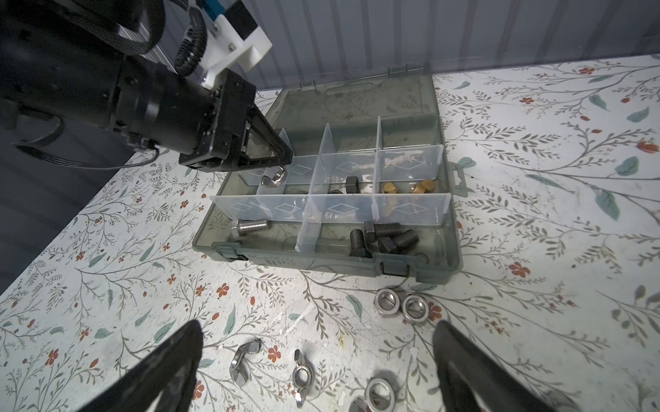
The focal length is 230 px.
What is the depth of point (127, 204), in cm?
47.0
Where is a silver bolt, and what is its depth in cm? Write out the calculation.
Position in the image: (241, 226)
Endpoints: (231, 229), (268, 220)
Apparent span = sqrt((268 - 231)^2 + (229 - 220)^2) = 38 px
Real span ≈ 5.2 cm
Distance from the camera = focal length * real span / apparent span = 230 * 5.2 / 38 = 31.5 cm
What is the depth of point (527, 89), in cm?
34.2
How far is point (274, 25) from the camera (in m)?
0.50
